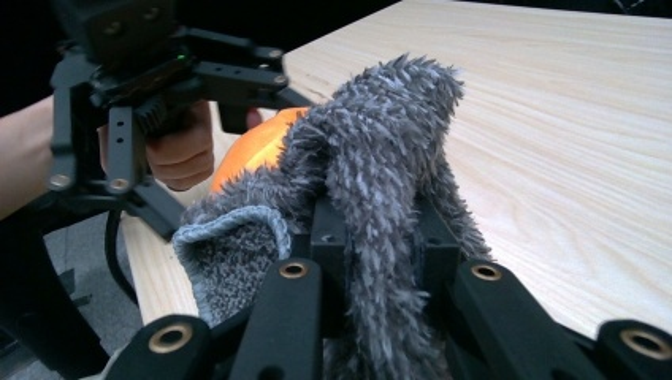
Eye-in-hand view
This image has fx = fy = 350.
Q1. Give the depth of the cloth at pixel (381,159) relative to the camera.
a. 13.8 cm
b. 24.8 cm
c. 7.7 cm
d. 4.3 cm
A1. c

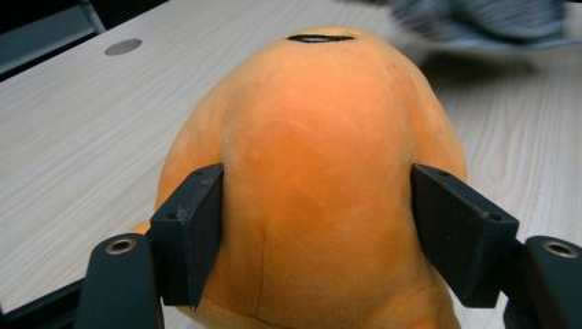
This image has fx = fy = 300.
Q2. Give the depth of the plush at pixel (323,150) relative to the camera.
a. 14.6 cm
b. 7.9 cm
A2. b

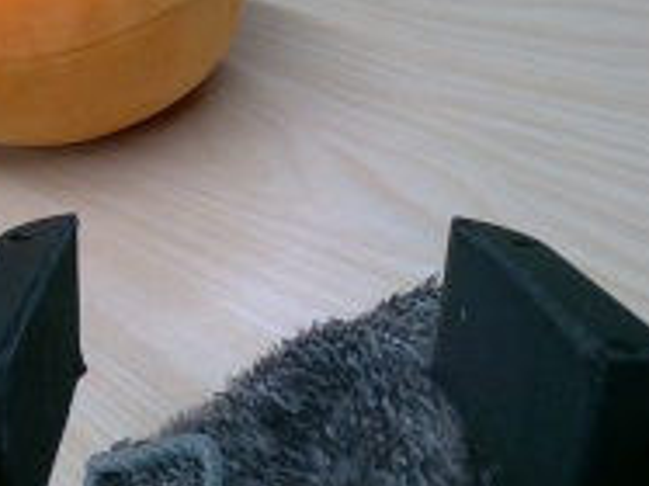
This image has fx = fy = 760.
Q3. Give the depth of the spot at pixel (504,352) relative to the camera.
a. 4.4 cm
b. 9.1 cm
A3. b

